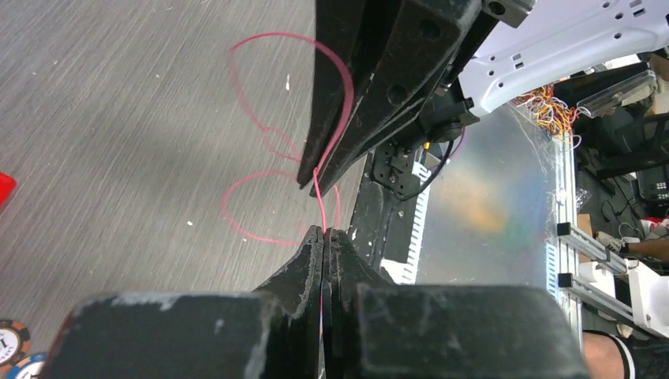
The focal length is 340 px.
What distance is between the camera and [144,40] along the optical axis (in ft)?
1.279

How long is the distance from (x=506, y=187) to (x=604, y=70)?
401 mm

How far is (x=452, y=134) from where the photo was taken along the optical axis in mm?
458

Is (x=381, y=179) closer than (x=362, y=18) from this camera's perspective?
No

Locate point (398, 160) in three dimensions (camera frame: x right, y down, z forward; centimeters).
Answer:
(10.0, -4.6, 53.5)

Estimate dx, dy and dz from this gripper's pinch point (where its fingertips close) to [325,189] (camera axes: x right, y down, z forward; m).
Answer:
(-0.002, -0.019, 0.039)

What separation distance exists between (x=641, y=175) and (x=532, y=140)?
3.660m

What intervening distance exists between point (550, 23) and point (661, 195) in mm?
4156

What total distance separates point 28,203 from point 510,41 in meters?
0.524

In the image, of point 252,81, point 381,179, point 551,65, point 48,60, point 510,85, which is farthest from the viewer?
point 381,179

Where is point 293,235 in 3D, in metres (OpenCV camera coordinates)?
(-0.050, 0.056, 0.426)

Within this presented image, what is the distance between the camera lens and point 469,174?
63.5 cm

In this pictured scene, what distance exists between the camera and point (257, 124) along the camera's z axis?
17.24 inches

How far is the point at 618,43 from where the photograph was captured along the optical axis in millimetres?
336

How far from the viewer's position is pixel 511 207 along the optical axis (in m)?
0.680

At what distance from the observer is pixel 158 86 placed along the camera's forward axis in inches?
15.16

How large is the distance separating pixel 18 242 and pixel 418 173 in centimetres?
50.0

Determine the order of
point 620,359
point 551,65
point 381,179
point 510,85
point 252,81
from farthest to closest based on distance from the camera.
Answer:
point 620,359 → point 381,179 → point 252,81 → point 510,85 → point 551,65

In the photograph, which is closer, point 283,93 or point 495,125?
point 283,93

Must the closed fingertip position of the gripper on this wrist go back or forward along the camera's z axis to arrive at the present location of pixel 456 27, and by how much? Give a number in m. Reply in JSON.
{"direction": "back", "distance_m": 0.042}

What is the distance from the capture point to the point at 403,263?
500 millimetres

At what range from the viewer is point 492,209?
25.40 inches

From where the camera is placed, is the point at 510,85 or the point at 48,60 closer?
the point at 48,60

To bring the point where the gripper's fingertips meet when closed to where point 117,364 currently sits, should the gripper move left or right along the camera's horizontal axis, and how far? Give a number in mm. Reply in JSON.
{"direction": "left", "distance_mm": 16}

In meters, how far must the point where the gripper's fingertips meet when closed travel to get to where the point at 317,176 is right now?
0.045

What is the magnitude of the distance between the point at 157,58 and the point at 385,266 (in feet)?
1.285

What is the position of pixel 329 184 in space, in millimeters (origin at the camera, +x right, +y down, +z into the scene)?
(-3, -3, 186)
